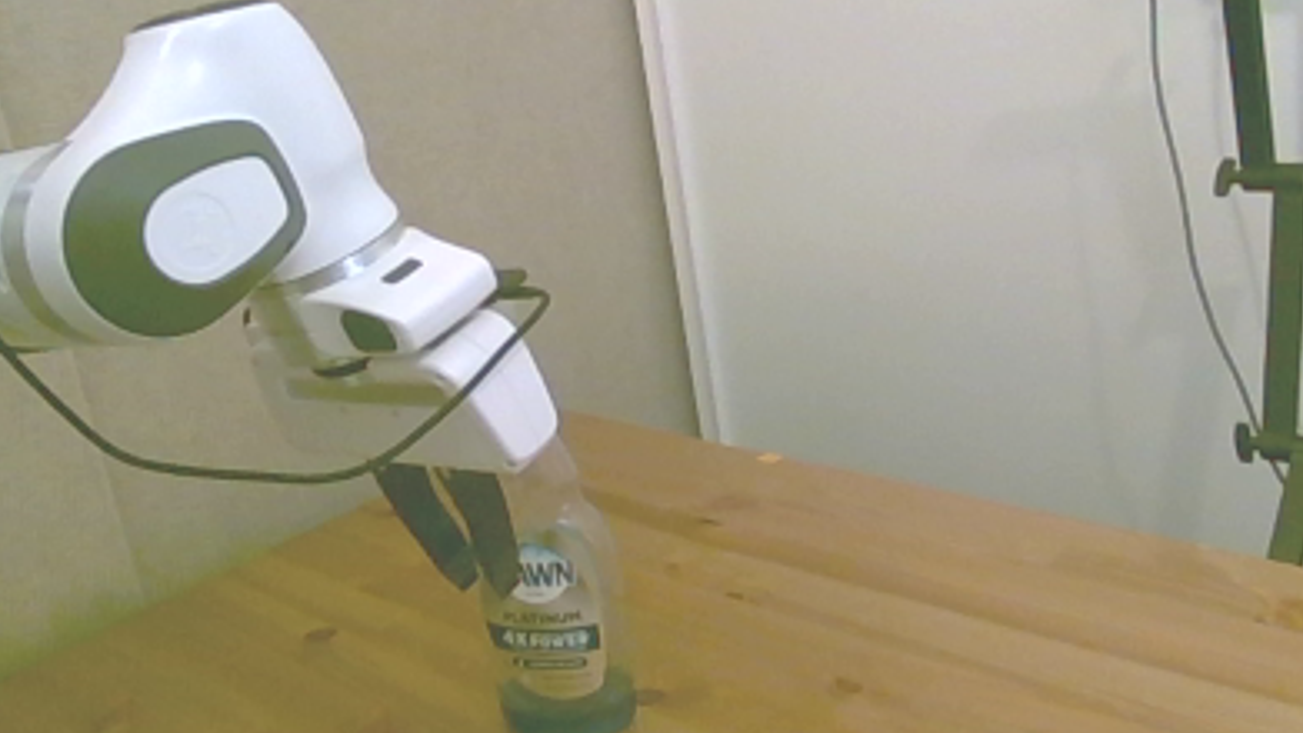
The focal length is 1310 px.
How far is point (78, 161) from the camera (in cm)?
54.7
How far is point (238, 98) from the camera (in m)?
0.599
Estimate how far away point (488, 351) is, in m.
0.638
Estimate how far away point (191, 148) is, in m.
0.561
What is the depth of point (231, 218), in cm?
57.3
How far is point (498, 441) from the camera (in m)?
0.640
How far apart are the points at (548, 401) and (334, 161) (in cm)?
15.7
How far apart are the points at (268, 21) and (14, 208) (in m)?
0.138
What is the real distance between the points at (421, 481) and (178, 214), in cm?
24.2
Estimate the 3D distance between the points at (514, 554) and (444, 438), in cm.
10.0
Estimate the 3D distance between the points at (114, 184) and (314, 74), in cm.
12.0
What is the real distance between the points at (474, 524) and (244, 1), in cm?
29.4
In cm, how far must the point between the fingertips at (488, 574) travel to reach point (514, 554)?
3.3
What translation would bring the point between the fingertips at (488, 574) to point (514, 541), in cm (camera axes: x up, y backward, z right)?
2.4, 2.3, 1.9
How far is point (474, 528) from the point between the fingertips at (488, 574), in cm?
5.4
